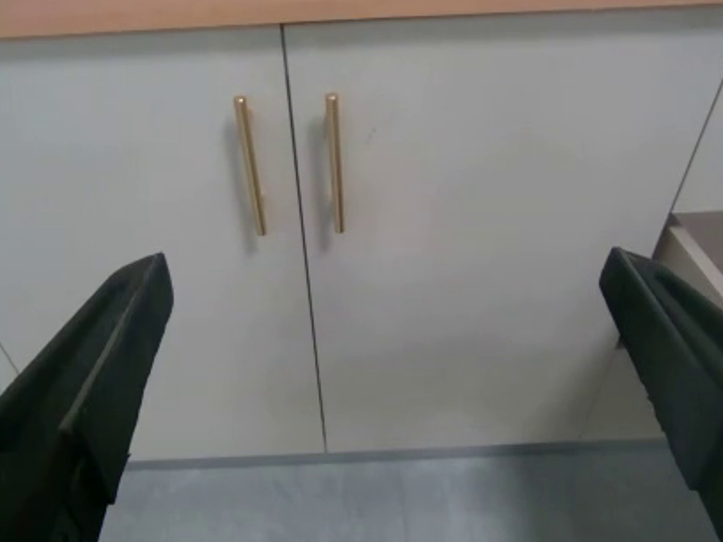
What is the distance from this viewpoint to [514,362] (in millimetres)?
804

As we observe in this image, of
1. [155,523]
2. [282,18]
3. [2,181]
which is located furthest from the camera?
[155,523]

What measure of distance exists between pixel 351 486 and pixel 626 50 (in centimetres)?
75.7

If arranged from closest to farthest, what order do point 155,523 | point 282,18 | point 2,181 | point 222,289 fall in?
point 282,18, point 2,181, point 222,289, point 155,523

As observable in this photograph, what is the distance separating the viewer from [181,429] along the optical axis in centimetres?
84.9

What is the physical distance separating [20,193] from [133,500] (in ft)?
1.981

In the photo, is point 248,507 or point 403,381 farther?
point 248,507

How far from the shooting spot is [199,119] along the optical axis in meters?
0.539

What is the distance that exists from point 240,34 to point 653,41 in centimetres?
36.2

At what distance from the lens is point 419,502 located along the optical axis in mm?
944

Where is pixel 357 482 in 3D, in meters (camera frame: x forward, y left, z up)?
(0.968, 0.005, -0.362)

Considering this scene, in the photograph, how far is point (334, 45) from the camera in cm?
50.2

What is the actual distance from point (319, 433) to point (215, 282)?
33.4 cm

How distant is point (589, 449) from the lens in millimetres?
1011

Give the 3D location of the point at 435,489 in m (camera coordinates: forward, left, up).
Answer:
(0.960, -0.127, -0.371)

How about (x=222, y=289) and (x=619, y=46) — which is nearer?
(x=619, y=46)

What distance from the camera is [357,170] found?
588mm

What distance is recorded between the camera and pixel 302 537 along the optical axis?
0.905 m

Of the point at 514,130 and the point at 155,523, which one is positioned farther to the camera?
the point at 155,523

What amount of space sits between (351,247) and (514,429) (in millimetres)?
462

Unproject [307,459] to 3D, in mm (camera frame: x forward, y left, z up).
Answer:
(990, 92, -330)

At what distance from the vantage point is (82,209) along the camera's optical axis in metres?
0.593

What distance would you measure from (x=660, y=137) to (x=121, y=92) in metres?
0.520
